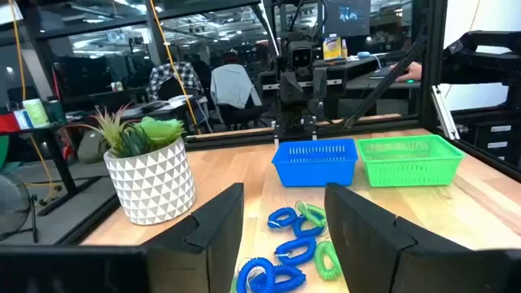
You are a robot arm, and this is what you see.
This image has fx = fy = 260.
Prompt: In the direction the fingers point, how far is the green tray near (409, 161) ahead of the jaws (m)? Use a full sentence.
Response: The forward distance from the fingertips along the tool axis to the green tray near (409, 161) is 0.293 m.

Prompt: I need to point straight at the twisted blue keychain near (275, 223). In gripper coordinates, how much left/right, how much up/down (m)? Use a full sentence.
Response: In the gripper frame, pointing the fingers straight at the twisted blue keychain near (275, 223) calls for a shift of 0.007 m right and 0.178 m down.

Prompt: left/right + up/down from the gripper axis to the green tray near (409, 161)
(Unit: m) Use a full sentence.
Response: The in-plane displacement from the gripper axis to the green tray near (409, 161) amounts to 0.225 m right and 0.107 m down.

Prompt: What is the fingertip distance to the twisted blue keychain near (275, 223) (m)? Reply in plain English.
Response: Distance from the fingertips to the twisted blue keychain near (275, 223): 0.290 m.

